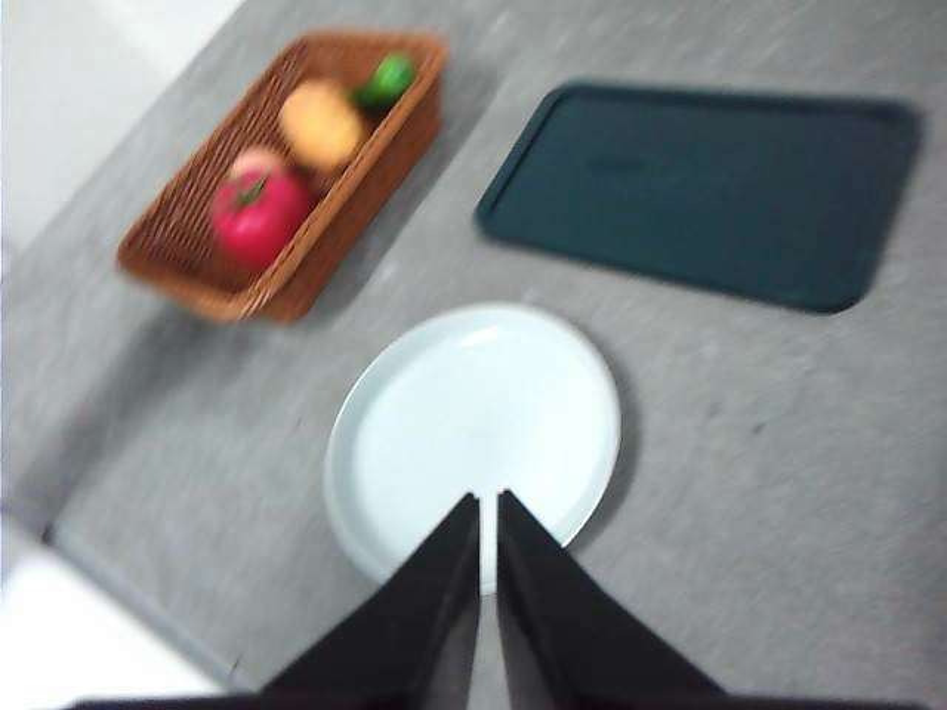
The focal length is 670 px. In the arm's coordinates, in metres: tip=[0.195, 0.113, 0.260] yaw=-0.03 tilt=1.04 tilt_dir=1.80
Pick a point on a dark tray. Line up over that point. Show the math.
Dark tray: pixel (737, 193)
Going straight down, the gripper lands at: (690, 704)
Error right in the picture ≈ 0.080 m
Error up in the picture ≈ 0.288 m
Picture right, in the arm's axes = (cos(yaw), sin(yaw)) = (cos(-0.03), sin(-0.03)) = (1.000, -0.030)
Picture up, in the arm's axes = (-sin(yaw), cos(yaw)) = (0.030, 1.000)
Move = error right × picture right + error up × picture up = 0.080 × (1.000, -0.030) + 0.288 × (0.030, 1.000) = (0.089, 0.286) m
Target = tip + move = (0.195, 0.113) + (0.089, 0.286) = (0.284, 0.399) m
Distance to move = √(0.089² + 0.286²) = 0.300 m
Already lined up (within 0.02 m)? 0.300 ≥ 0.02, so no
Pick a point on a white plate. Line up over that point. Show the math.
White plate: pixel (491, 398)
Going straight down, the gripper lands at: (690, 704)
Error right in the picture ≈ -0.091 m
Error up in the picture ≈ 0.174 m
Picture right, in the arm's axes = (cos(yaw), sin(yaw)) = (cos(-0.03), sin(-0.03)) = (1.000, -0.030)
Picture up, in the arm's axes = (-sin(yaw), cos(yaw)) = (0.030, 1.000)
Move = error right × picture right + error up × picture up = -0.091 × (1.000, -0.030) + 0.174 × (0.030, 1.000) = (-0.086, 0.177) m
Target = tip + move = (0.195, 0.113) + (-0.086, 0.177) = (0.109, 0.290) m
Distance to move = √((-0.086)² + 0.177²) = 0.197 m
Already lined up (within 0.02 m)? 0.197 ≥ 0.02, so no
